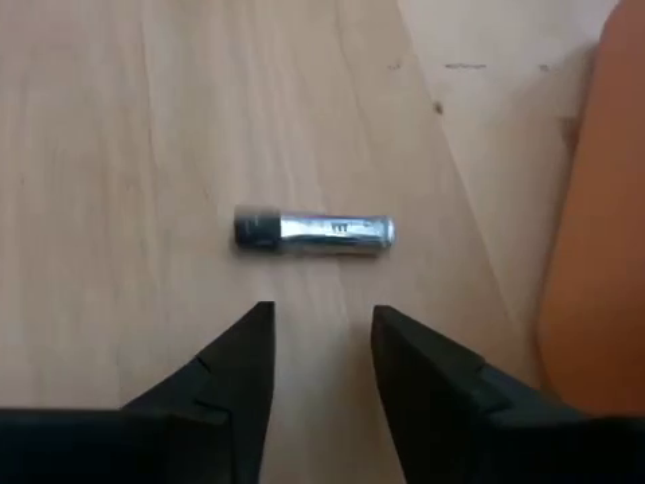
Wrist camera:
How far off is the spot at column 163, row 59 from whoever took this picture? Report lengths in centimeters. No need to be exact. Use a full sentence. Seen from the camera, the spot at column 163, row 59 lies at a depth of 13 cm.
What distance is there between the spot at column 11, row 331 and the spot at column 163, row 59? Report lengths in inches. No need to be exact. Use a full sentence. The straight-line distance between the spot at column 11, row 331 and the spot at column 163, row 59 is 3 in.
